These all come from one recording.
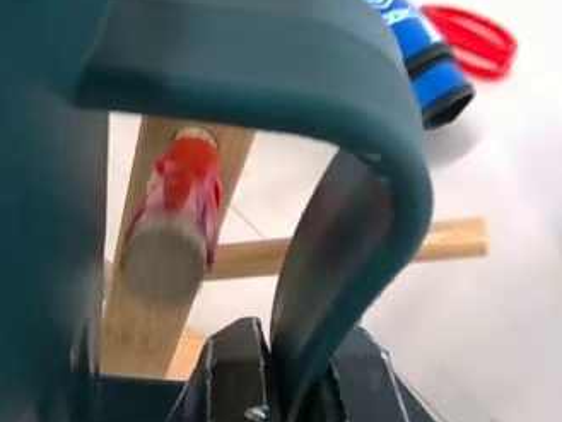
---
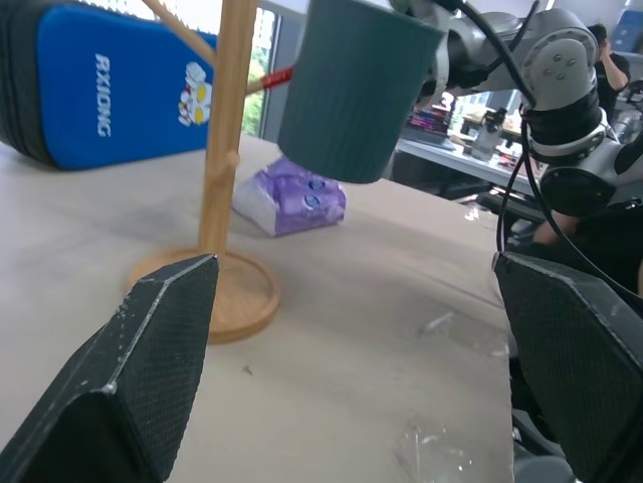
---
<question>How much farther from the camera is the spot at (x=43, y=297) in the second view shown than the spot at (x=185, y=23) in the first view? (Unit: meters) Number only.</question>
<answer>0.198</answer>
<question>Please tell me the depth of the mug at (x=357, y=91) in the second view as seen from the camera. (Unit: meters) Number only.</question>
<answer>0.246</answer>
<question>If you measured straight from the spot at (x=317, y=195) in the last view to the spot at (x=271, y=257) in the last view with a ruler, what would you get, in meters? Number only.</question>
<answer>0.107</answer>
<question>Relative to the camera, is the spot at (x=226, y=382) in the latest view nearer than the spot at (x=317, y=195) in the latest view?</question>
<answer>Yep</answer>
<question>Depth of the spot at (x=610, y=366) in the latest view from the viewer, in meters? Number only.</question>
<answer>0.061</answer>
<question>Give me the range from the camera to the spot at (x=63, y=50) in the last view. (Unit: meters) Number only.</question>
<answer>0.383</answer>
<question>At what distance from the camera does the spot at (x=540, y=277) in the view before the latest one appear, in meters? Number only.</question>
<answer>0.372</answer>
